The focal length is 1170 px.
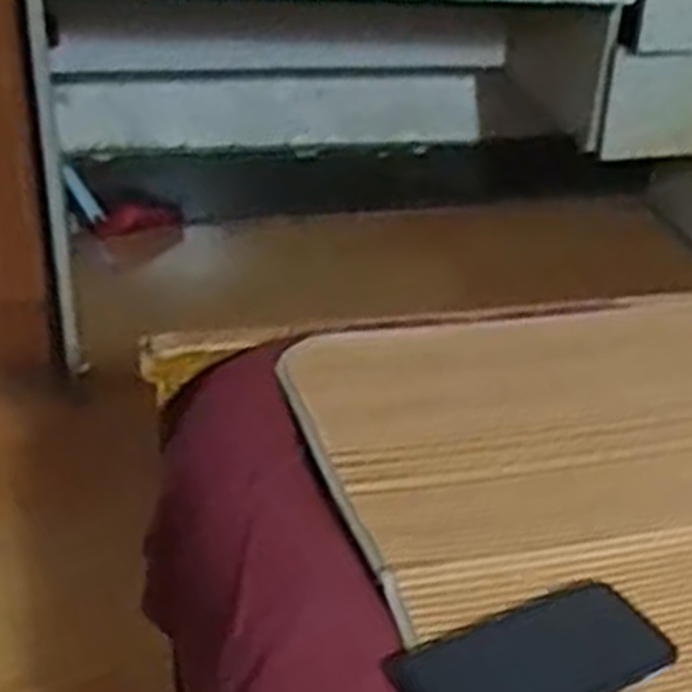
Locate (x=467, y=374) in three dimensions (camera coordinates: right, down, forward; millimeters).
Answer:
(94, 22, 900)

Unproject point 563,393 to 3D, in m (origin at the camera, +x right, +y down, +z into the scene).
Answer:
(0.168, 0.036, 0.891)

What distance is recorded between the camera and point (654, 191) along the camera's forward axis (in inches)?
82.92

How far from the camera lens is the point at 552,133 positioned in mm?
2095

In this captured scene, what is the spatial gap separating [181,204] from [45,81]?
0.961 ft

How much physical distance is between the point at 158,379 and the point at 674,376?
0.418 metres

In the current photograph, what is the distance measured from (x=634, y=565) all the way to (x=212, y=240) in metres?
1.488

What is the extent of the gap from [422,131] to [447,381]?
49.75 inches

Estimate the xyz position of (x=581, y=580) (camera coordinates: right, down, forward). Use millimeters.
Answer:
(148, 147, 715)

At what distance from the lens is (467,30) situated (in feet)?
6.087

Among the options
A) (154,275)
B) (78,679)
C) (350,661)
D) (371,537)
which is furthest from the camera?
(154,275)

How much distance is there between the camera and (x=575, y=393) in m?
0.895

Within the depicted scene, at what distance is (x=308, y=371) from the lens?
897 mm

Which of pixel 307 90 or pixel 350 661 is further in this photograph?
pixel 307 90

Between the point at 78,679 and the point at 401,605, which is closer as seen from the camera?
the point at 401,605

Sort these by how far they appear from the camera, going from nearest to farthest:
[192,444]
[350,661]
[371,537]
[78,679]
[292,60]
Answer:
[350,661] < [371,537] < [192,444] < [78,679] < [292,60]

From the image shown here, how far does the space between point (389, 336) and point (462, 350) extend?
0.061m

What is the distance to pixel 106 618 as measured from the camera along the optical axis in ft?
3.973

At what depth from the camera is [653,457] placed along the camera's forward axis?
0.840 meters

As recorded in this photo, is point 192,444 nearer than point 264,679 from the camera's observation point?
No

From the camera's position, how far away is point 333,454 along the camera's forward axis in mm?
815

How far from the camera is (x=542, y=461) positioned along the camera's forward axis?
0.834 meters

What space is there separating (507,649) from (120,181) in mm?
1541
